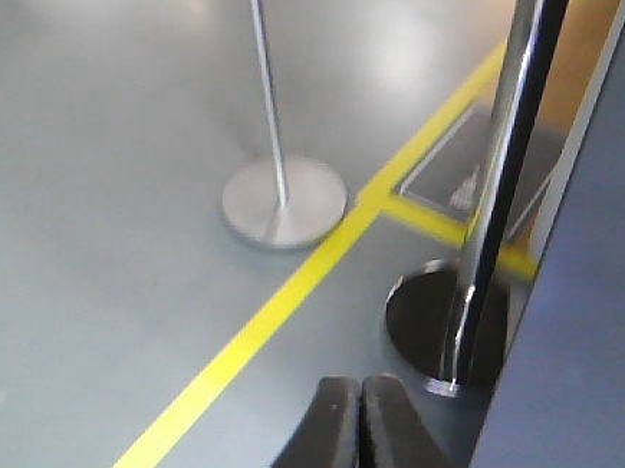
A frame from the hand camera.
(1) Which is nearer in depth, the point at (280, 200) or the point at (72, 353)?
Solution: The point at (72, 353).
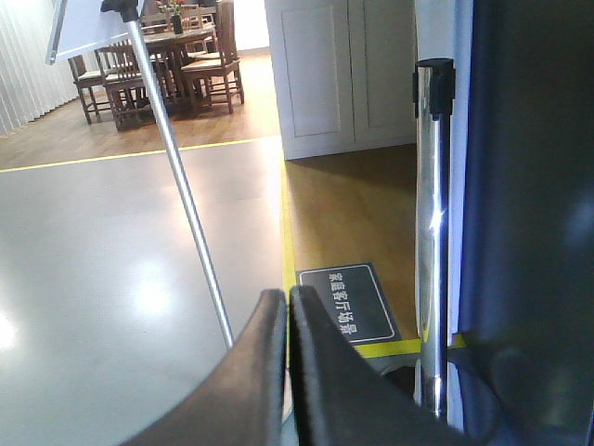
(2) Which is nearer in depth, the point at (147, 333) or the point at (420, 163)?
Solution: The point at (420, 163).
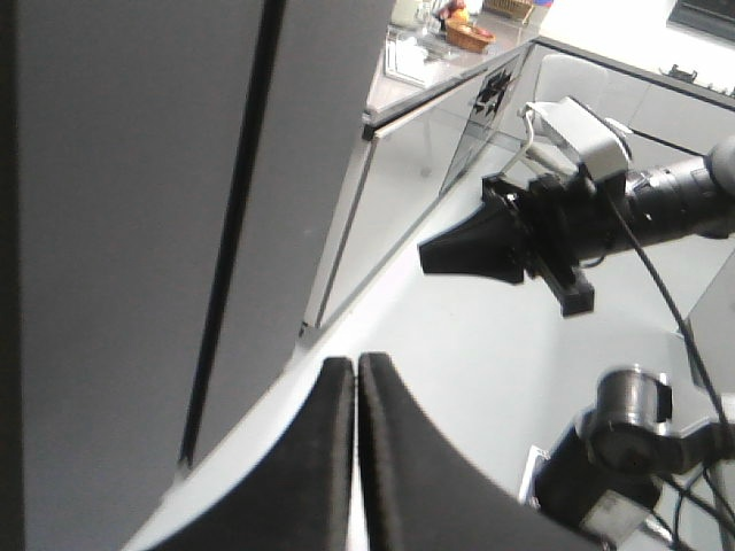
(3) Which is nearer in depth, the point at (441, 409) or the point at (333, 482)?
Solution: The point at (333, 482).
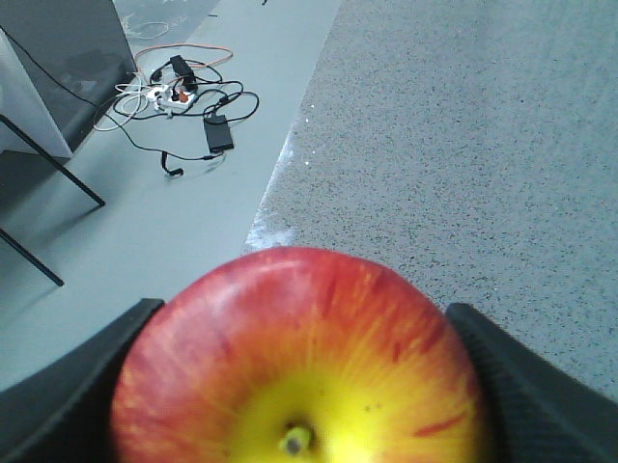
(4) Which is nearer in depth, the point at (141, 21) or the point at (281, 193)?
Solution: The point at (281, 193).
